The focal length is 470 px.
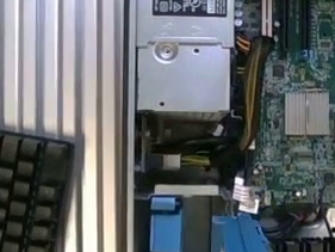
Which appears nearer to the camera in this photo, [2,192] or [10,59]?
[2,192]

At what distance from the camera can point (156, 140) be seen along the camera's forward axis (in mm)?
373

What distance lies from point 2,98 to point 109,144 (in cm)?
11.7

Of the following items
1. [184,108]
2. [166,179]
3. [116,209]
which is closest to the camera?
[184,108]

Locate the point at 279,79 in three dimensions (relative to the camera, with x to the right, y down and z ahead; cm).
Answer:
(11.3, -4.6, 46.3)

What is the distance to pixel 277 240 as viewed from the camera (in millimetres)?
448

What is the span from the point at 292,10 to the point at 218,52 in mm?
183

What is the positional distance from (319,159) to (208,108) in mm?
193

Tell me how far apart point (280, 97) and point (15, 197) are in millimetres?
276

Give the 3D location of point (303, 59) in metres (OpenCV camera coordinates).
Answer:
(0.136, -0.067, 0.461)

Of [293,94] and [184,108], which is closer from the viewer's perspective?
[184,108]

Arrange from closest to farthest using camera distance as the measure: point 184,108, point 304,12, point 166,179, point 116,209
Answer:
point 184,108, point 166,179, point 304,12, point 116,209

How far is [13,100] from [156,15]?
233 millimetres

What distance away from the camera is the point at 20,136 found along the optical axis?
472 mm

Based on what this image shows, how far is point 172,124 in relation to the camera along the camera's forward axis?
0.40 m

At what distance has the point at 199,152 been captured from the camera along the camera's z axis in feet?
1.31

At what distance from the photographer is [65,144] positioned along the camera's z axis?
47.0 cm

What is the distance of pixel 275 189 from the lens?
46.1cm

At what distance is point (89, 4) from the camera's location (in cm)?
49.5

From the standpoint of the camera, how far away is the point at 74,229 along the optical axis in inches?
19.14

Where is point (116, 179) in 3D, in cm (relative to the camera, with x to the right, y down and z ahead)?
(-5.1, 5.5, 48.8)

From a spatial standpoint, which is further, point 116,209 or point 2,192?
point 116,209

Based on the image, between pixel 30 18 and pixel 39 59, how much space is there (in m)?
0.04
